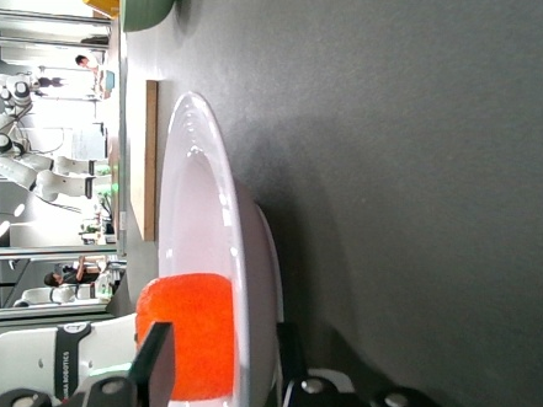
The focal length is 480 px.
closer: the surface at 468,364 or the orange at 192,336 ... The surface at 468,364
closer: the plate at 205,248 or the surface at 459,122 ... The surface at 459,122
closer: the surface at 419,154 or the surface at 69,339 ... The surface at 419,154
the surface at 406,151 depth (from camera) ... 13.0 cm
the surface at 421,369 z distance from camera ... 12.5 cm
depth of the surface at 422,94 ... 12.3 cm
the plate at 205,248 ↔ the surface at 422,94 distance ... 20.4 cm
